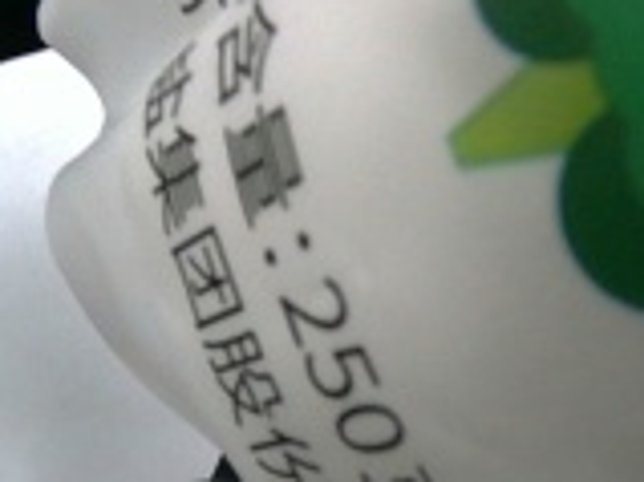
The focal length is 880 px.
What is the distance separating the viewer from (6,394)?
0.719 ft

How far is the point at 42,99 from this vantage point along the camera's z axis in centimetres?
35.1

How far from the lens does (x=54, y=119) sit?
33.4 cm

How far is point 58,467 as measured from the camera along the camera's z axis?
19.6cm

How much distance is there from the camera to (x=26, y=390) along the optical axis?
0.218 metres

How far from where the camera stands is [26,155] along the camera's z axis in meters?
0.316
